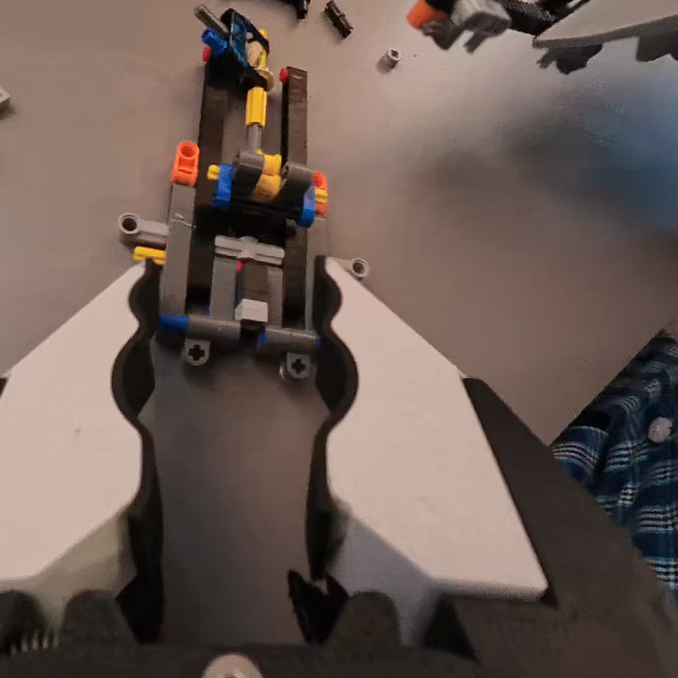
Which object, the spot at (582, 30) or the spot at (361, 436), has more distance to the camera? The spot at (582, 30).
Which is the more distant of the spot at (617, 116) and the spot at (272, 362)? The spot at (617, 116).
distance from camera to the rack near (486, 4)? 0.181 meters.
